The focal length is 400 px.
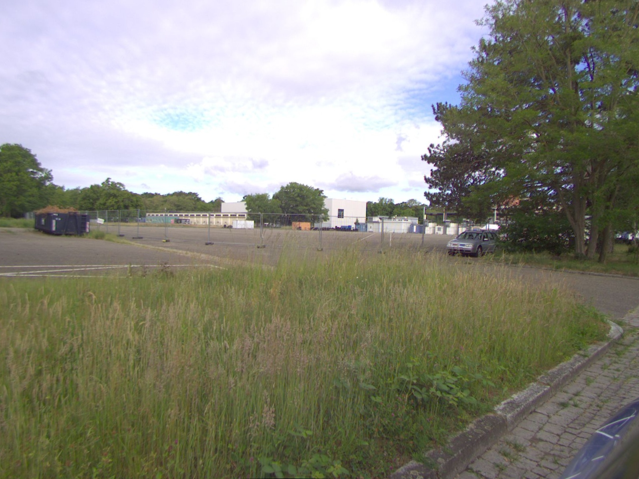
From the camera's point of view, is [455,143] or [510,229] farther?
[455,143]

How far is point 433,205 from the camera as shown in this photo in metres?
28.2

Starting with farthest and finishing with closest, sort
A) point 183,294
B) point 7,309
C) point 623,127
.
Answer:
point 623,127, point 183,294, point 7,309

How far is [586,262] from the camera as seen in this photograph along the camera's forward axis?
17.2m

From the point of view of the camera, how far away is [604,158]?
17.8 m

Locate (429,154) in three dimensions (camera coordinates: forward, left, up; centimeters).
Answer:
(2789, -749, 564)

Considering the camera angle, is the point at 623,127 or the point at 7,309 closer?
the point at 7,309

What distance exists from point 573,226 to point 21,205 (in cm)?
7834

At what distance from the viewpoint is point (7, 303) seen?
4608 mm

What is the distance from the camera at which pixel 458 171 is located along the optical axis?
2621 centimetres

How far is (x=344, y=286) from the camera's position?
5.73 metres

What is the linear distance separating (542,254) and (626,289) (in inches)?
296

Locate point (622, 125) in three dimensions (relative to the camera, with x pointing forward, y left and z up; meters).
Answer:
(14.41, -10.36, 3.79)

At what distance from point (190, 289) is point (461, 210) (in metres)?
24.9

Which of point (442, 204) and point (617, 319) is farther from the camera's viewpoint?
point (442, 204)

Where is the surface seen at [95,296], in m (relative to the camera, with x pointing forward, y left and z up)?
(4.57, 2.68, -0.66)

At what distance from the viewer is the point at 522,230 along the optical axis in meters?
20.2

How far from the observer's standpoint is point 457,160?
27433 millimetres

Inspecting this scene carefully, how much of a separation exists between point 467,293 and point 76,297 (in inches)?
185

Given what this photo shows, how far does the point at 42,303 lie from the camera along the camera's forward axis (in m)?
4.50

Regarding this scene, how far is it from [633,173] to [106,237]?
2749 centimetres

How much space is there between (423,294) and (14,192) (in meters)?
78.8

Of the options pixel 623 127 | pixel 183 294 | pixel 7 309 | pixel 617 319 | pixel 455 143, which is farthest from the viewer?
pixel 455 143
